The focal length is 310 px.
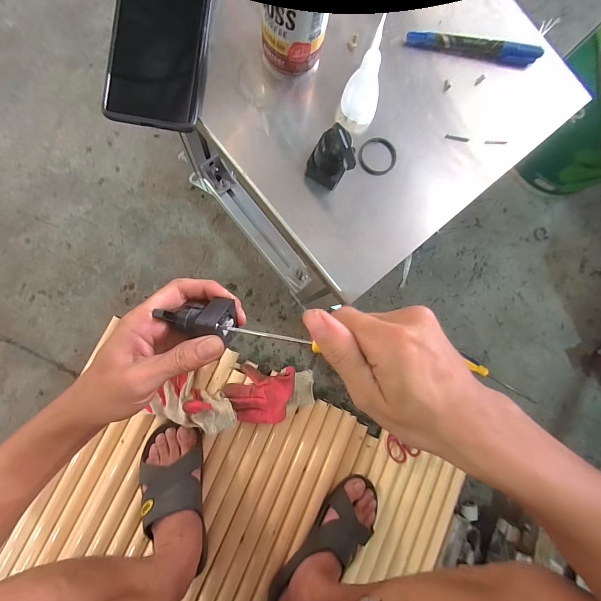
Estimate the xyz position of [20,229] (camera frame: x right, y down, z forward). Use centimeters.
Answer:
(-52.9, -13.5, 57.8)

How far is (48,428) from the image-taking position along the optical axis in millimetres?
224

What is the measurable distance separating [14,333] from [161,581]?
495 millimetres

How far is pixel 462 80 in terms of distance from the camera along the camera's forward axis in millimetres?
302

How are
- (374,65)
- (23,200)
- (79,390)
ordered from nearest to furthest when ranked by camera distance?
(79,390) → (374,65) → (23,200)

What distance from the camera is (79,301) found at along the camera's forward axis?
57.6 cm

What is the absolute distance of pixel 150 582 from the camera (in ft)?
1.019

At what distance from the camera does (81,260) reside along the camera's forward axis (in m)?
0.585

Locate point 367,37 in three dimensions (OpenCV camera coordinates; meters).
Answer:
(0.063, -0.247, 0.288)

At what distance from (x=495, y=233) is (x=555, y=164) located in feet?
0.540

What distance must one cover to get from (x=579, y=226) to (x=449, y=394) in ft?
2.752

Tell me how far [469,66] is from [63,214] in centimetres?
69.2

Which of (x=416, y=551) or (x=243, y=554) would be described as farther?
(x=416, y=551)

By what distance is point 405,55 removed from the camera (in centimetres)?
29.7

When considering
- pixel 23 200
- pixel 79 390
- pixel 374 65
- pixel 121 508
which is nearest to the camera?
pixel 79 390

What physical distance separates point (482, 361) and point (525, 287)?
19.8 cm

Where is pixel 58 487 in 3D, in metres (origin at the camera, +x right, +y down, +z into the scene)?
(-0.415, 0.320, 0.524)

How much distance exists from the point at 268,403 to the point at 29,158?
65.9cm

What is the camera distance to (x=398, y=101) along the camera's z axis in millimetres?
290

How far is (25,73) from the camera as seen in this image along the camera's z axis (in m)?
0.622

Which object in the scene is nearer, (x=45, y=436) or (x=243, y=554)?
(x=45, y=436)

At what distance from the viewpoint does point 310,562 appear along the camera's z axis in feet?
1.647
